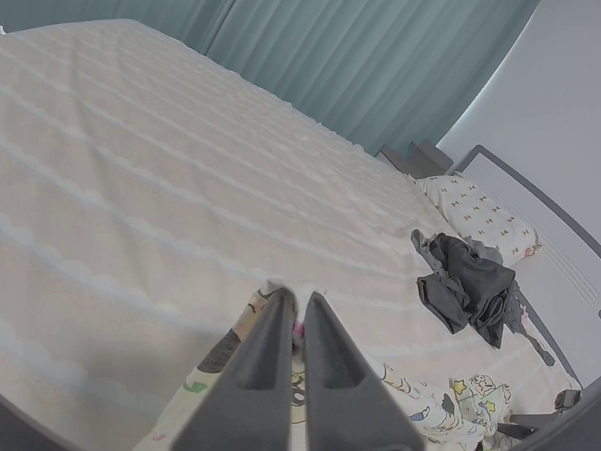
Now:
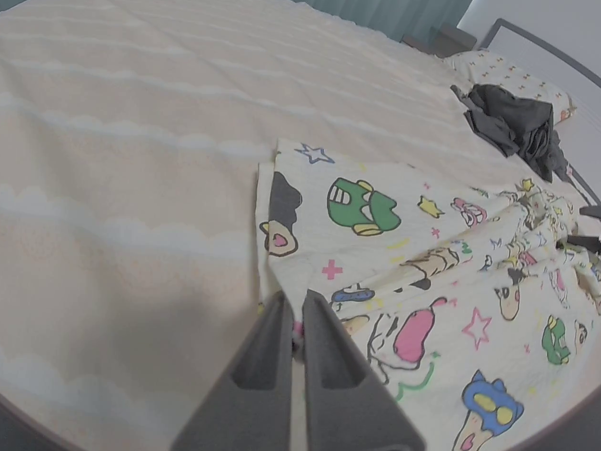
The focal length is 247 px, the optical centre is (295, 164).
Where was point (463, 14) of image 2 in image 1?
[444, 134]
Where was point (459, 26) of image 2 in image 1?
[438, 146]
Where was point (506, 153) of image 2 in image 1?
[453, 329]
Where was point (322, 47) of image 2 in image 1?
[279, 187]
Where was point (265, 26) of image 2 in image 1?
[224, 150]
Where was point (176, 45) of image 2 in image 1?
[99, 187]
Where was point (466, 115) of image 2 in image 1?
[419, 283]
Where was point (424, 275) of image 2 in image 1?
out of view
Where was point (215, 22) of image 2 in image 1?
[169, 139]
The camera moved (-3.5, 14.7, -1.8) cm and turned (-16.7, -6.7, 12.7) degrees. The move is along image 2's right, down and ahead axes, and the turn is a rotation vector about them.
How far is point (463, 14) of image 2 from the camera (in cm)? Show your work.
In image 1: (444, 134)
Lens distortion: too large to triangulate
Depth ≈ 143.5 cm
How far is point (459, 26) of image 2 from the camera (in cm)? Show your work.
In image 1: (438, 146)
Lens distortion: too large to triangulate
Depth ≈ 146.7 cm
